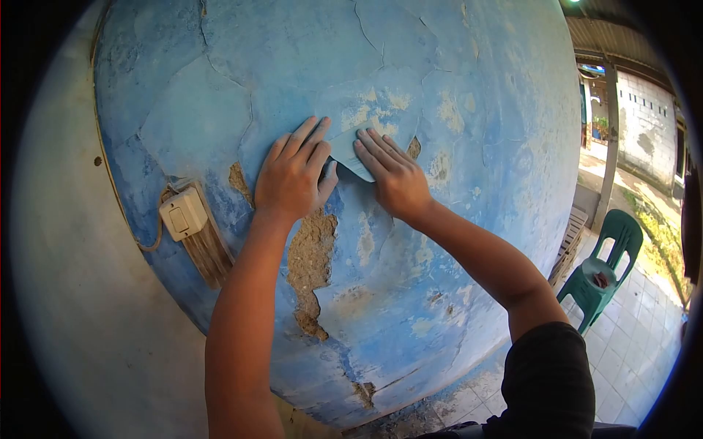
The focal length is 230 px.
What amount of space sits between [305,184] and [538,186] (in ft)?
2.608

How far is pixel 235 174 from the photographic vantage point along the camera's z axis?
0.299 m

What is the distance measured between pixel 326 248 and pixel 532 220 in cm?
77.8

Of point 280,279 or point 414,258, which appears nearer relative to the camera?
point 280,279

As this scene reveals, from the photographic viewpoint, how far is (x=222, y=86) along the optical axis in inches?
9.18

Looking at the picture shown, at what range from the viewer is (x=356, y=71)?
0.962ft

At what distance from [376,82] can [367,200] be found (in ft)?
0.675

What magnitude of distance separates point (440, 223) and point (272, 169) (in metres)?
0.258

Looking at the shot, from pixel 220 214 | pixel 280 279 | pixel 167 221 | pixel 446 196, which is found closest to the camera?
pixel 167 221

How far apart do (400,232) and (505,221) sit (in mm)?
391

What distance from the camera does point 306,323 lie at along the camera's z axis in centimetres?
46.8

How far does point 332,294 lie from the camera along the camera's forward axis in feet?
1.491

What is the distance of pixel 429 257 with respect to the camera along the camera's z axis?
1.695 feet

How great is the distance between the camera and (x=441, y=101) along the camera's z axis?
36.1cm

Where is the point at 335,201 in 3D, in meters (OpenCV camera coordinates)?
(-0.035, -0.042, 0.376)

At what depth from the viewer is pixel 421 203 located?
33.8 cm

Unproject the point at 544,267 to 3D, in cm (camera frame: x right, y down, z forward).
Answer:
(113.3, 24.7, 98.1)

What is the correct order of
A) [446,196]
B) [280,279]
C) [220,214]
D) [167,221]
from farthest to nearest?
[446,196] > [280,279] > [220,214] > [167,221]

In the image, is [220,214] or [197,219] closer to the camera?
[197,219]

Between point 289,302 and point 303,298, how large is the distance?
32mm

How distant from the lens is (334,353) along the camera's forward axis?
0.549 meters

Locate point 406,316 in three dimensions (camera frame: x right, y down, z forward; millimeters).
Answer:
(141, 254, 587)

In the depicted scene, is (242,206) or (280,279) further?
(280,279)
